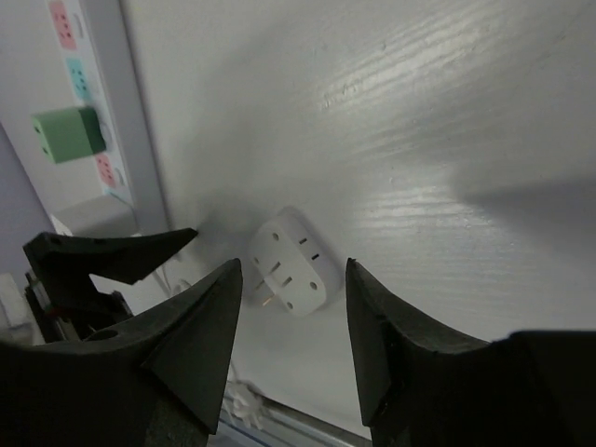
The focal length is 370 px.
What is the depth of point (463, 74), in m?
0.142
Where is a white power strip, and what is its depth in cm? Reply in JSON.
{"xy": [91, 39], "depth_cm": 27.5}
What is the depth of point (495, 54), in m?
0.132
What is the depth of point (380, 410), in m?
0.079
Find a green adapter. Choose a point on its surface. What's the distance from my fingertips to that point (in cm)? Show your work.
Where the fingertips would meet: at (292, 267), depth ≈ 14.9 cm
Green adapter: at (69, 132), depth ≈ 30.8 cm
Forward = object depth - fingertip depth = 30.8 - 14.9 = 15.9 cm
Right of the fingertips ≈ -19.6 cm
Down from the fingertips ≈ -9.4 cm
Straight-line distance = √(forward² + right² + down²) = √(15.9² + (-19.6)² + (-9.4)²) = 26.9 cm
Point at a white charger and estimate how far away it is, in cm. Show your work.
Position in the image: (301, 275)
Edges: (260, 228), (318, 308)
Size in the image = √((318 - 260)² + (308 - 228)²) = 99 px
Actual size ≈ 6.7 cm
Distance from the camera = focal length · actual size / size in the image = 370 · 6.7 / 99 = 25.0 cm
